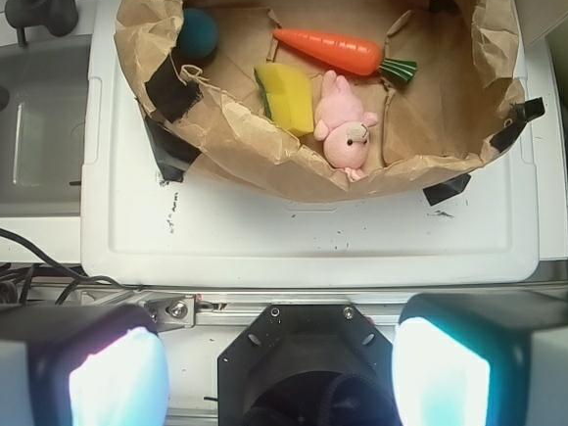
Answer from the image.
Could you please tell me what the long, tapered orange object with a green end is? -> It is a toy carrot.
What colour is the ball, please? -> The ball is blue.
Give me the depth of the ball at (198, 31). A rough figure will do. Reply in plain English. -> It's about 25cm away.
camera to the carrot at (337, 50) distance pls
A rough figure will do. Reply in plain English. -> Somewhere near 27cm.
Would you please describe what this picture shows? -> The picture shows a brown paper container holding a blue ball, a toy carrot, a yellow and green sponge and a pink plush toy, set on a white surface with parts of a robot gripper in the foreground.
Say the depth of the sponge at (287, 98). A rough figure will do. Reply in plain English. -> 25cm or so.
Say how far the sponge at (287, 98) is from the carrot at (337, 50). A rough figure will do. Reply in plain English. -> ~6cm
